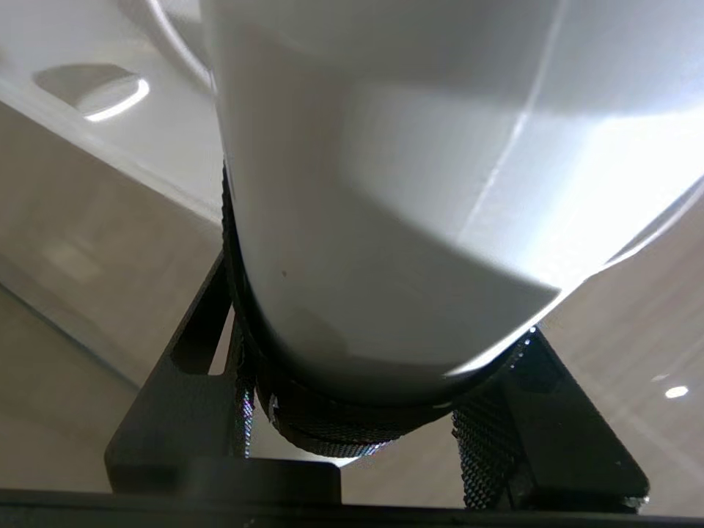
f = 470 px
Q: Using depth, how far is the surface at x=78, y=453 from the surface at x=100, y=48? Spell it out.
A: Eighty-two centimetres.
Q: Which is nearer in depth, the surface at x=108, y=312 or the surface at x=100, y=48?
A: The surface at x=100, y=48.
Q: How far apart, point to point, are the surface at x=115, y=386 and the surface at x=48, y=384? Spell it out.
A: Thirteen centimetres.
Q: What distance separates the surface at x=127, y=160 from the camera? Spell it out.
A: Twenty-nine centimetres.
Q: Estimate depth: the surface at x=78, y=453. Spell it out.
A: Eighty-two centimetres.
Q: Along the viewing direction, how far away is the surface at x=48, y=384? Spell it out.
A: Seventy-eight centimetres.
